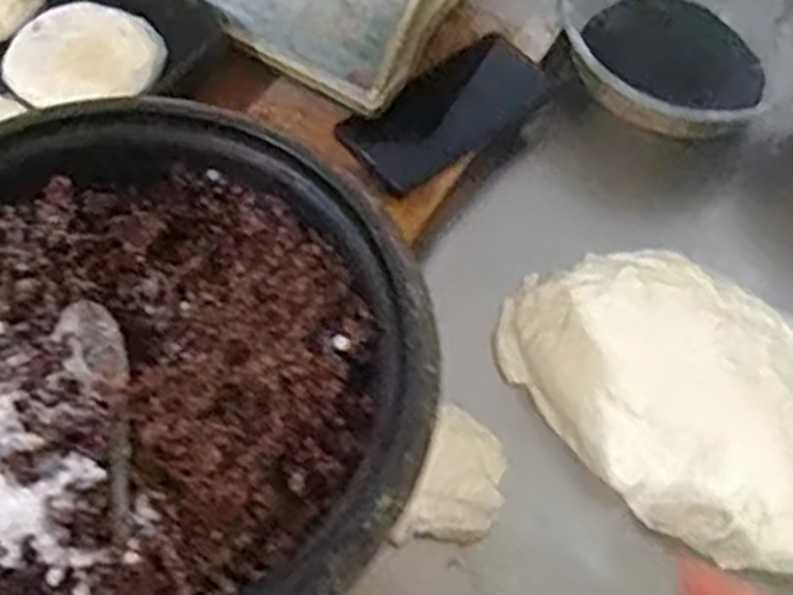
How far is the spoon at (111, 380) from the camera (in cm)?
45.5
